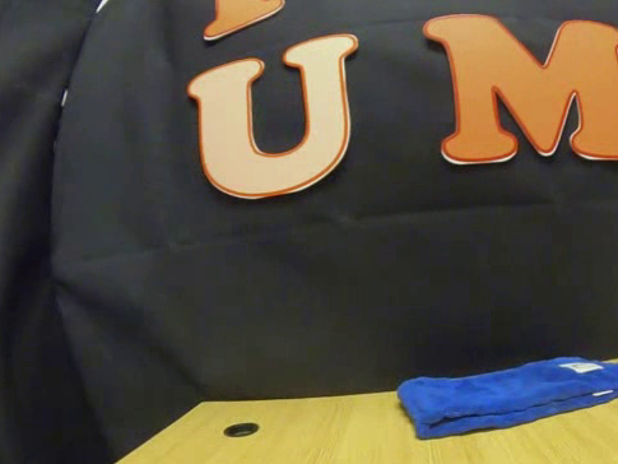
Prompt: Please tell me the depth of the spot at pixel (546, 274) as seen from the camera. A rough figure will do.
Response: 55 cm

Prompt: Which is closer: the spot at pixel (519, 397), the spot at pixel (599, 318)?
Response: the spot at pixel (519, 397)

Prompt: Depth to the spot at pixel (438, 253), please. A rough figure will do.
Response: 59 cm

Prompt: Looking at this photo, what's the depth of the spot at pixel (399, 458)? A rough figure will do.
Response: 38 cm

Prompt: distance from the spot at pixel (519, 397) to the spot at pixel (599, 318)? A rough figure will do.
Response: 24 cm

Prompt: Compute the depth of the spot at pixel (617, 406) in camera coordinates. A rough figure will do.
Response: 37 cm

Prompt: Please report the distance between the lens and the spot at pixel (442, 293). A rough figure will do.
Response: 59 cm

